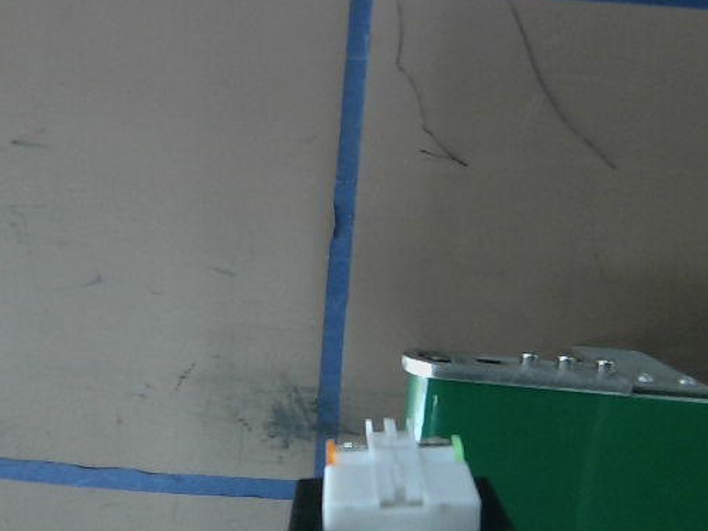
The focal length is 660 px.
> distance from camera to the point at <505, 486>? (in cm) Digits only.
24.5
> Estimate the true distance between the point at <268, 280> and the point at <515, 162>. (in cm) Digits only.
12.6
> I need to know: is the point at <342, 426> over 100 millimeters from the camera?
yes
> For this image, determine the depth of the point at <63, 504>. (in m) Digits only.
0.314
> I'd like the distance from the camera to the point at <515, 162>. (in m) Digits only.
0.303
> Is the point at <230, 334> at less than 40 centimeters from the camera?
yes
